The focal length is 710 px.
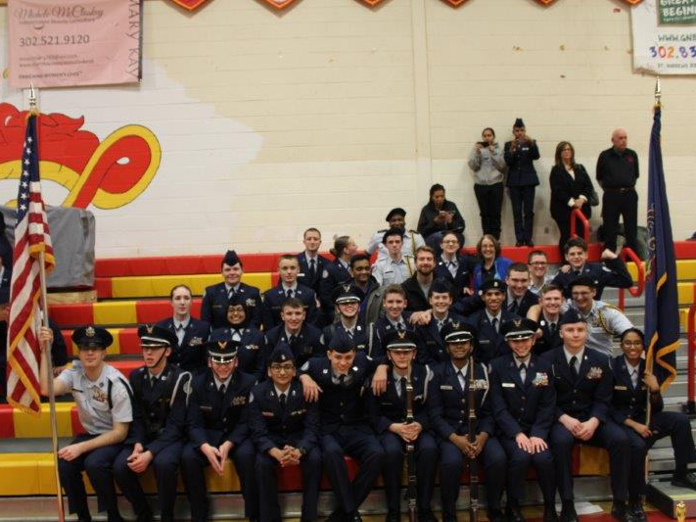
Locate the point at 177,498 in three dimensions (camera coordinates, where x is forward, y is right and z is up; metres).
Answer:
(5.55, -1.34, -1.87)

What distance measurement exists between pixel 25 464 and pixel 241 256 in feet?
16.3

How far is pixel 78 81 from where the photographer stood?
33.5 ft

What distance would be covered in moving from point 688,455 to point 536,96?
636cm

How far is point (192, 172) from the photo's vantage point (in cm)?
1034

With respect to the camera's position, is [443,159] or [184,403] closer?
[184,403]

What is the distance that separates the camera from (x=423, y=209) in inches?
389

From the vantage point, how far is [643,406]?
5.64 metres

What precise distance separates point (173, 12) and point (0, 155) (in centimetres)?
327

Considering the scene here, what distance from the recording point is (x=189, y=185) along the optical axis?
407 inches

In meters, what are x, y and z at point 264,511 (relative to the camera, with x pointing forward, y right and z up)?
(5.17, -0.61, -1.83)

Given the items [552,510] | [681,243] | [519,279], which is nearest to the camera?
[552,510]

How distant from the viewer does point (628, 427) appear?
5522 mm

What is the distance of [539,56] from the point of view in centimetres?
1048

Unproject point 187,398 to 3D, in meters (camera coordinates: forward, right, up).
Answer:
(5.46, -1.24, -1.06)

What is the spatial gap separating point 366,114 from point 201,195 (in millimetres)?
2707

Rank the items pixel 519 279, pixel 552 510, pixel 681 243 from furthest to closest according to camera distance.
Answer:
pixel 681 243
pixel 519 279
pixel 552 510

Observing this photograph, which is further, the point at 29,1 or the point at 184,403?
the point at 29,1

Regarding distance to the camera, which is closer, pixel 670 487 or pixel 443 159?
pixel 670 487

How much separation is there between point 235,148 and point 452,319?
5.39 metres

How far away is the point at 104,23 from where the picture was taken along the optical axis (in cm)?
1019

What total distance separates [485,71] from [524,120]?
0.92m

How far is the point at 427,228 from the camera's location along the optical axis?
31.6ft
